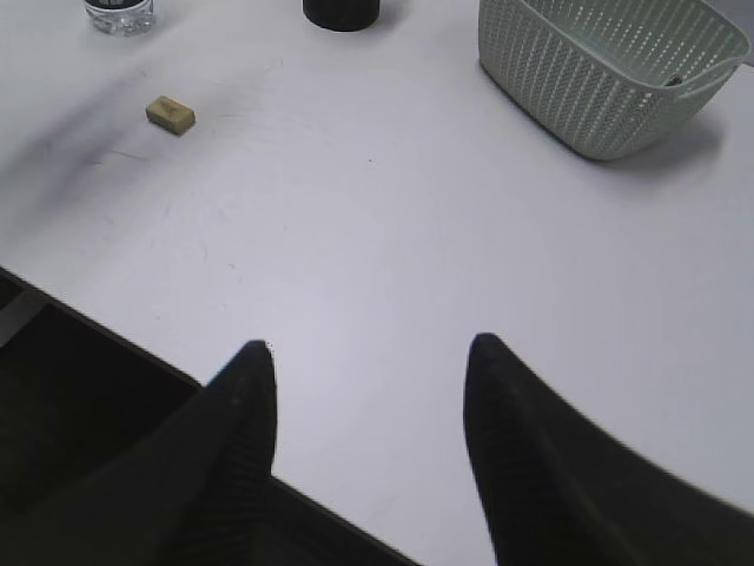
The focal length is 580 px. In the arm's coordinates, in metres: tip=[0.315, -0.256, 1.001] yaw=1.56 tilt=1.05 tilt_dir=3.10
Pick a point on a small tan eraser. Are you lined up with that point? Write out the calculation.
Small tan eraser: at (166, 112)
Spot straight below the gripper: (350, 564)
Error right in the image: about -0.149 m
Error up in the image: about 0.321 m
Image right, in the arm's axes = (cos(yaw), sin(yaw)) = (cos(1.56), sin(1.56)) = (0.011, 1.000)
Image up, in the arm's axes = (-sin(yaw), cos(yaw)) = (-1.000, 0.011)
Move = error right * image right + error up * image up = -0.149 * (0.011, 1.000) + 0.321 * (-1.000, 0.011) = (-0.323, -0.145) m
Target = tip + move = (0.315, -0.256) + (-0.323, -0.145) = (-0.008, -0.401) m
Distance to move = sqrt((-0.323)^2 + (-0.145)^2) = 0.354 m
Lined up (within 0.02 m)? 0.354 >= 0.02, so no
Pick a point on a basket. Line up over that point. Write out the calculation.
Basket: at (610, 73)
Spot straight below the gripper: (350, 564)
Error right in the image: about 0.184 m
Error up in the image: about 0.304 m
Image right, in the arm's axes = (cos(yaw), sin(yaw)) = (cos(1.56), sin(1.56)) = (0.011, 1.000)
Image up, in the arm's axes = (-sin(yaw), cos(yaw)) = (-1.000, 0.011)
Move = error right * image right + error up * image up = 0.184 * (0.011, 1.000) + 0.304 * (-1.000, 0.011) = (-0.302, 0.187) m
Target = tip + move = (0.315, -0.256) + (-0.302, 0.187) = (0.013, -0.069) m
Distance to move = sqrt((-0.302)^2 + 0.187^2) = 0.355 m
Already lined up (within 0.02 m)? 0.355 >= 0.02, so no
